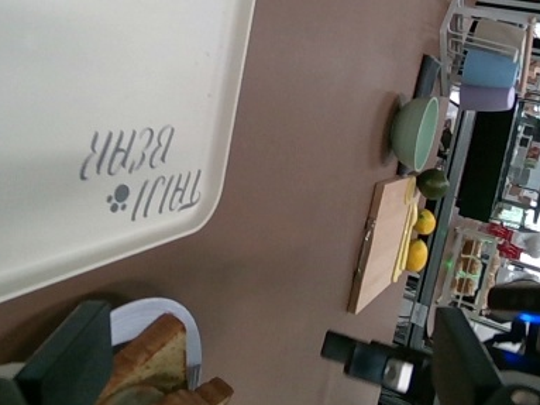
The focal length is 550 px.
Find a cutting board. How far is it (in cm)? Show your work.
Location: (382, 257)
Endpoints: (371, 301), (400, 178)
Size in pixels = √((400 - 371)² + (301 - 178)²) = 126 px
True size ≈ 24.0 cm
Distance from the camera = focal length × true size / size in pixels = 550 × 24.0 / 126 = 104.8 cm
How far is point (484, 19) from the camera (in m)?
1.168
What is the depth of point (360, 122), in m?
0.788
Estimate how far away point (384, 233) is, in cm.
100.7
